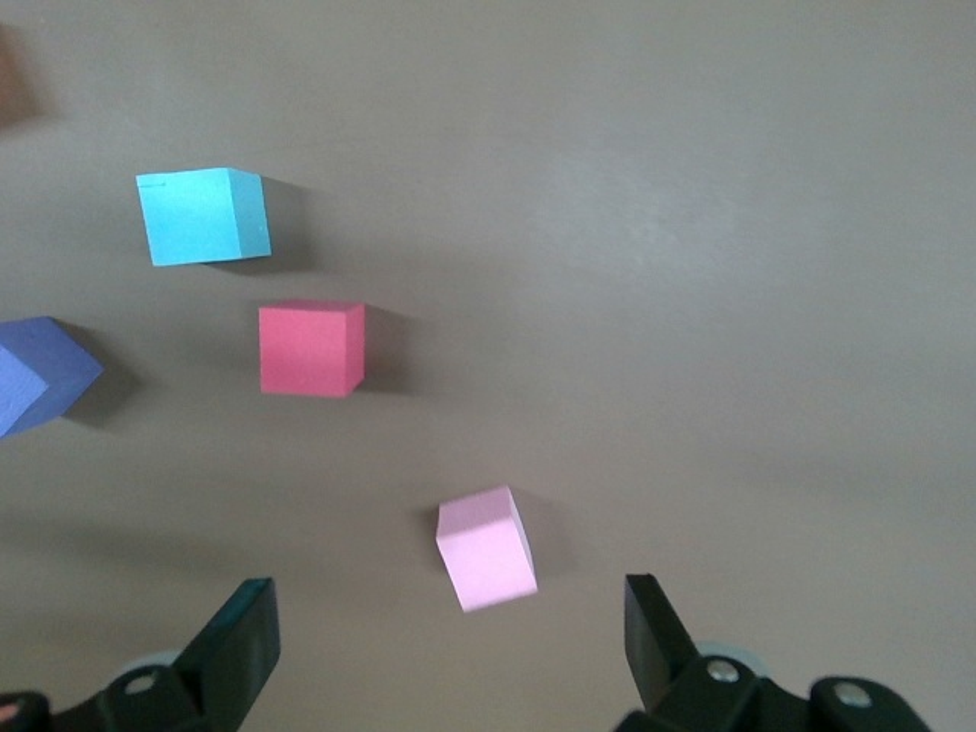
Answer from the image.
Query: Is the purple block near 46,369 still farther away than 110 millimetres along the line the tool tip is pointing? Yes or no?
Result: yes
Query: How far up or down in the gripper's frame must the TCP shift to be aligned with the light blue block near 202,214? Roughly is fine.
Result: up: 5 inches
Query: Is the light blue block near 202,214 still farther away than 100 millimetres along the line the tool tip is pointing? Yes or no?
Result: yes
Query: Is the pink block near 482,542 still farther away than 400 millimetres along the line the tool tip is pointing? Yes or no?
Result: no
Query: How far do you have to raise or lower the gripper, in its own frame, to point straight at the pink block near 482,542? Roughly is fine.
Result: down: 4 inches
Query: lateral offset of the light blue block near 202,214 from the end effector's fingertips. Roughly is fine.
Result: left: 7 inches
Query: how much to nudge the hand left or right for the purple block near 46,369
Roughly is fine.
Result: left: 12 inches
